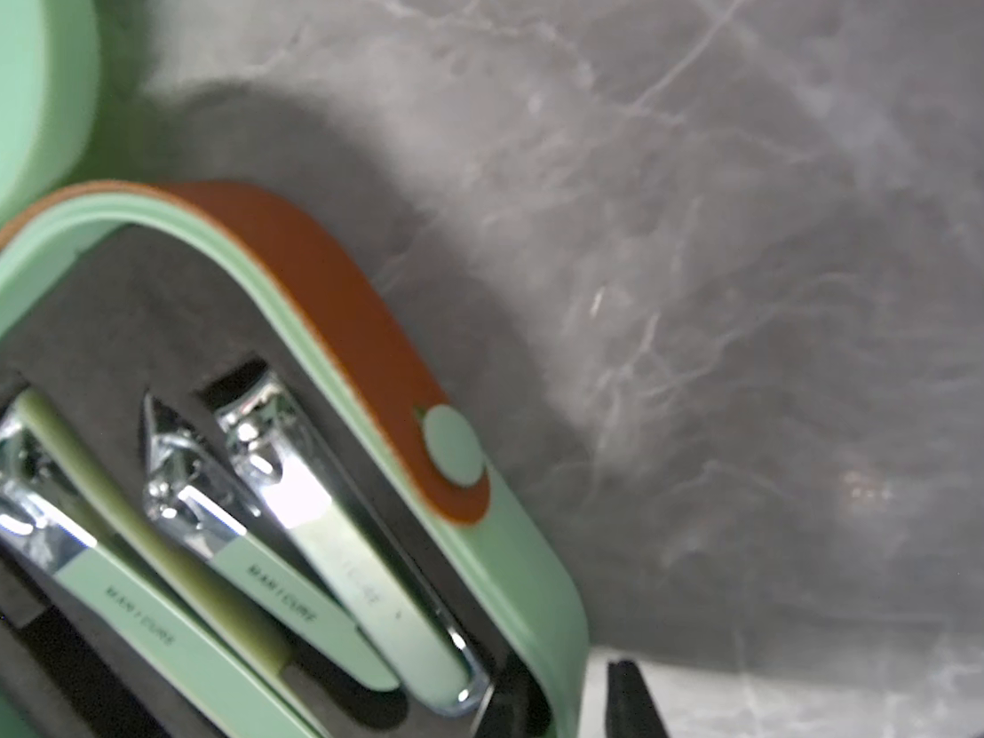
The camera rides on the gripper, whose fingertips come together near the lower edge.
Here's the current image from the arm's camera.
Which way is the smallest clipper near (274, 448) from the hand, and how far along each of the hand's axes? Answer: That's 3.8 centimetres to the left, 3.9 centimetres up and 0.8 centimetres forward.
